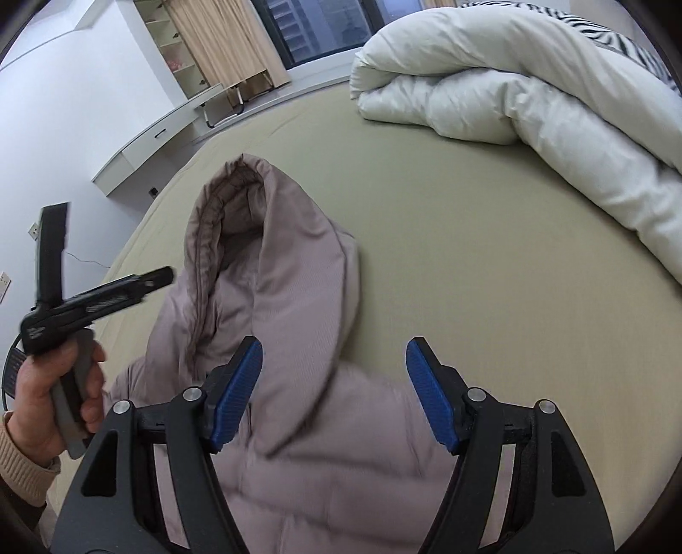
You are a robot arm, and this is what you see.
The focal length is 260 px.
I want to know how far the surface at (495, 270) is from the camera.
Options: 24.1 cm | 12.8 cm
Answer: 24.1 cm
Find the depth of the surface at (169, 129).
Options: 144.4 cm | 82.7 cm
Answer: 144.4 cm
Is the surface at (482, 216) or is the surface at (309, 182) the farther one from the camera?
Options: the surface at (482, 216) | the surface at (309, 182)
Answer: the surface at (309, 182)
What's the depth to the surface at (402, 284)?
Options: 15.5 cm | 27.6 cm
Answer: 27.6 cm
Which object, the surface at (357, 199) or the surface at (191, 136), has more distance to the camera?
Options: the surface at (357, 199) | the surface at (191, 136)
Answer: the surface at (191, 136)
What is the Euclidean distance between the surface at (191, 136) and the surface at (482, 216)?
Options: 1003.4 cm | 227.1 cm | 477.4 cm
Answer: 227.1 cm
